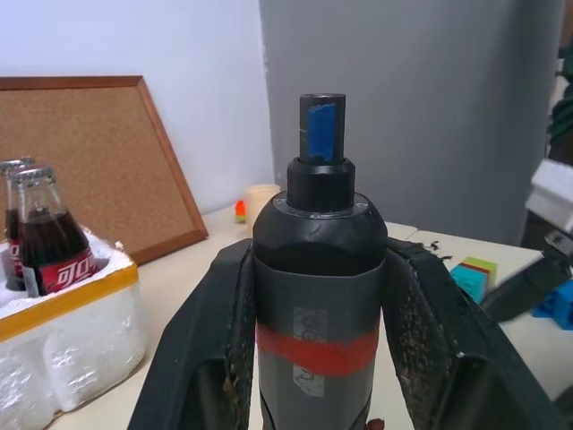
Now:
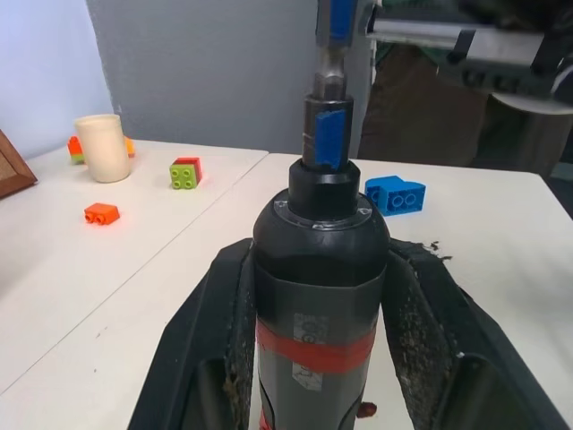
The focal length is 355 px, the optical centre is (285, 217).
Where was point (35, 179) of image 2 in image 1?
[207, 234]
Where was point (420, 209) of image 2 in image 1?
out of view
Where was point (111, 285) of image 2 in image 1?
hidden
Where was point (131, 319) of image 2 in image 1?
hidden
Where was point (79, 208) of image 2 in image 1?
hidden
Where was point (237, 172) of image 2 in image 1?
hidden
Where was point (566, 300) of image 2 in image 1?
out of view
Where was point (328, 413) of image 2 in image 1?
on the gripper
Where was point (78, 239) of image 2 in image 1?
hidden
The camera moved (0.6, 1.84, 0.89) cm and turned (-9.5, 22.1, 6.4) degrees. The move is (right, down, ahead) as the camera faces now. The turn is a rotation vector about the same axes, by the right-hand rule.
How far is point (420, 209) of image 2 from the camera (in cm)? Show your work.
In image 1: out of view, so can't triangulate
Depth by eye ≈ 40.3 cm
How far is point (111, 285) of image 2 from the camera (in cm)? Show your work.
In image 1: hidden, so can't triangulate
Depth by eye ≈ 30.5 cm
